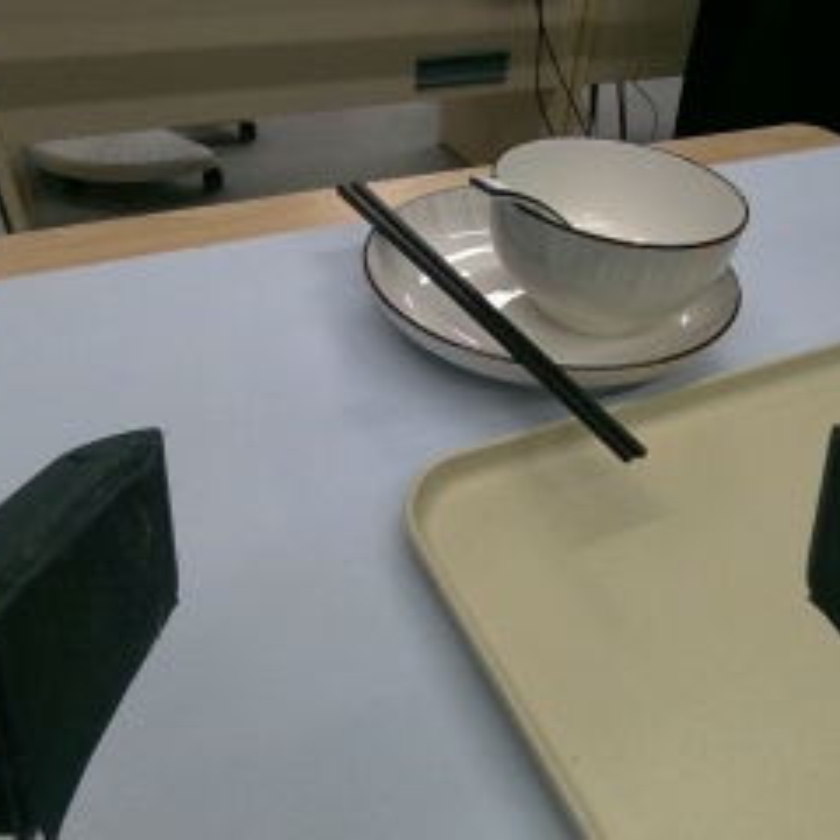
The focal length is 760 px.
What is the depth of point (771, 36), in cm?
132.9
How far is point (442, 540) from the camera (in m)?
0.267
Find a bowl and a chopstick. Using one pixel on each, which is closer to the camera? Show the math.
Bowl: pixel (617, 271), depth: about 30.7 cm
Chopstick: pixel (600, 414), depth: about 27.0 cm
Compare the depths: 27.0 < 30.7
Closer to the camera: chopstick
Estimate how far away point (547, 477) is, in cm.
29.4
